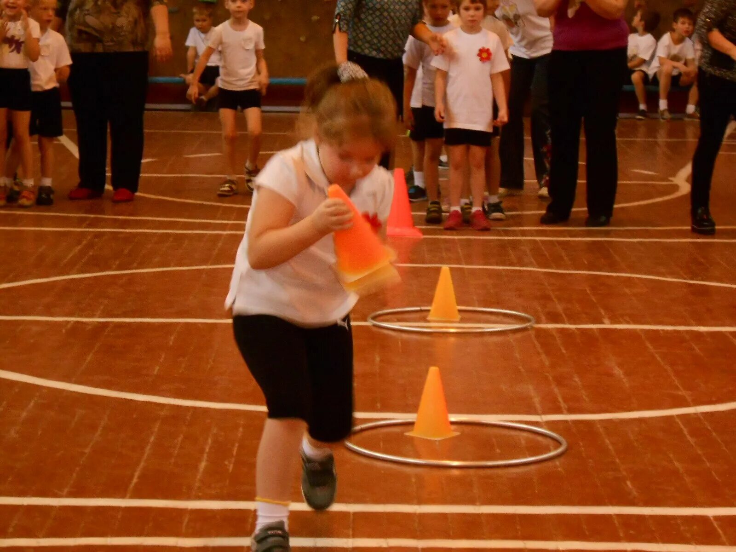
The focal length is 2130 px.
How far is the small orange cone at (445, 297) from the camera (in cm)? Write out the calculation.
Opposite edges: (447, 266), (432, 321)
Actual size: about 30.6 cm
Apparent size = sqrt((447 - 432)^2 + (321 - 266)^2) = 57 px
Depth = focal length * actual size / apparent size = 2130 * 30.6 / 57 = 1143.5 cm
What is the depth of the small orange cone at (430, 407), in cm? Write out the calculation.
Opposite edges: (437, 367), (414, 436)
Actual size: about 28.7 cm
Apparent size = sqrt((437 - 414)^2 + (436 - 367)^2) = 73 px
Depth = focal length * actual size / apparent size = 2130 * 28.7 / 73 = 837.4 cm
